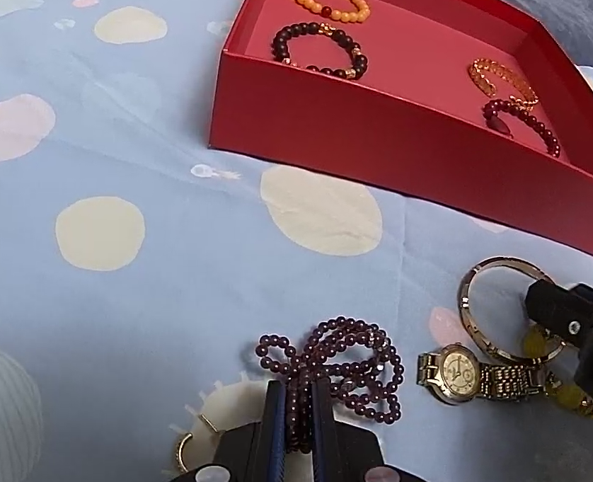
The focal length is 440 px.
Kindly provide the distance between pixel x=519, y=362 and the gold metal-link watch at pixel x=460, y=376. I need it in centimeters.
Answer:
Roughly 3.3 centimeters in a straight line.
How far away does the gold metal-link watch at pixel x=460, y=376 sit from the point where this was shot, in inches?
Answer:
It's about 5.8 inches away.
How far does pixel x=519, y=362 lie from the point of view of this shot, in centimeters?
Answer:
I'd estimate 15.7 centimeters.
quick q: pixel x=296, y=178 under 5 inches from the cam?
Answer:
No
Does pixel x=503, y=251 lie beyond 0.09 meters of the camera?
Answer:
Yes
